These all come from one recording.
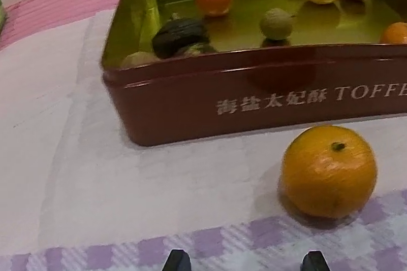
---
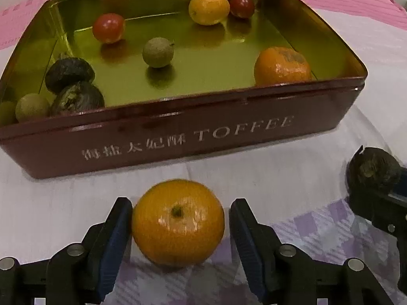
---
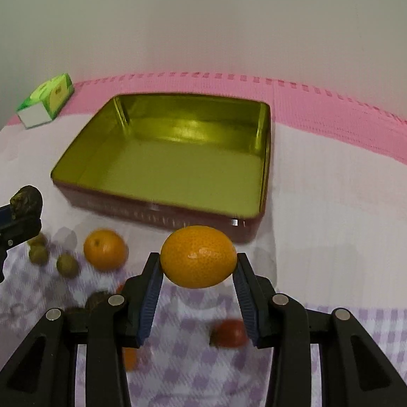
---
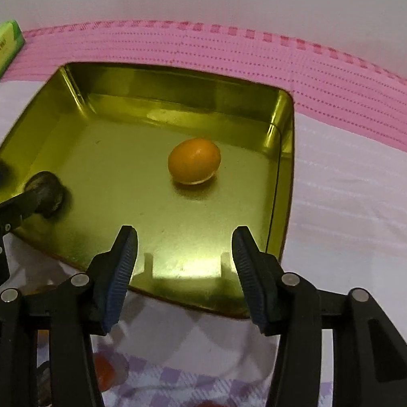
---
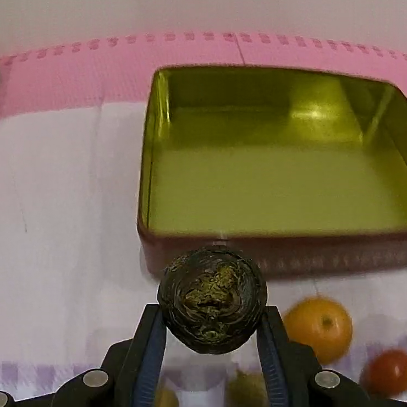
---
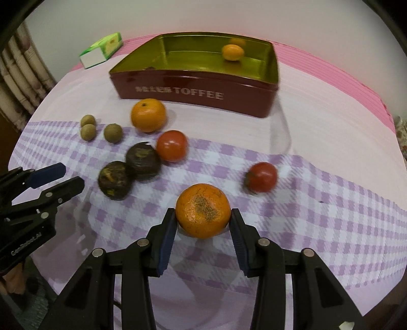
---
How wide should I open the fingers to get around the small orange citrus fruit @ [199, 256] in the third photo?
4.0 cm
